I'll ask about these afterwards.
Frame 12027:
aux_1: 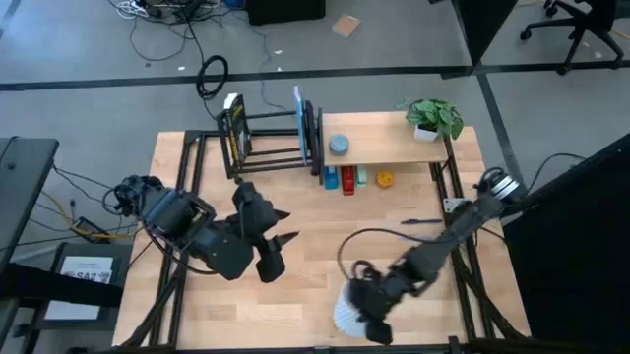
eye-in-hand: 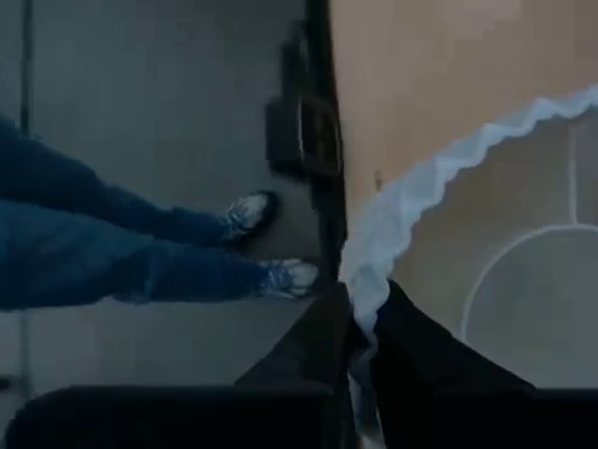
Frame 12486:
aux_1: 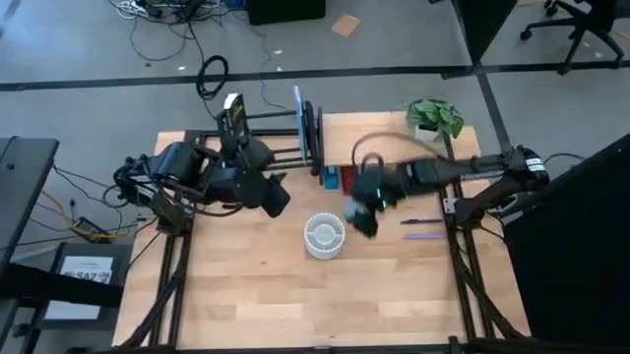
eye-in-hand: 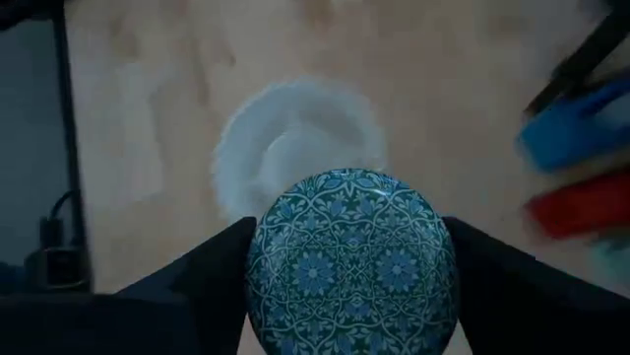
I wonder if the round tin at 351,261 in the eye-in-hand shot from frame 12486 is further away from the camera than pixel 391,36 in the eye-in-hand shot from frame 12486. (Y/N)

N

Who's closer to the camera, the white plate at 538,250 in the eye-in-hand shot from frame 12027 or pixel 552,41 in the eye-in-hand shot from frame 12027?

the white plate at 538,250 in the eye-in-hand shot from frame 12027

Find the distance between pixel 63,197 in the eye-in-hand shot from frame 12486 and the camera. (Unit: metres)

0.408m

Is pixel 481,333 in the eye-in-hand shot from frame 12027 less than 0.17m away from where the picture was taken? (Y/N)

Y

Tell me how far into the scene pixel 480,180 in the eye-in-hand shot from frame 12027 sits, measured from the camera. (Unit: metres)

0.112m

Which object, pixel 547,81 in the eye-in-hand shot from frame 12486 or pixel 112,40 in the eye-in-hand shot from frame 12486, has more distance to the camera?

pixel 112,40 in the eye-in-hand shot from frame 12486

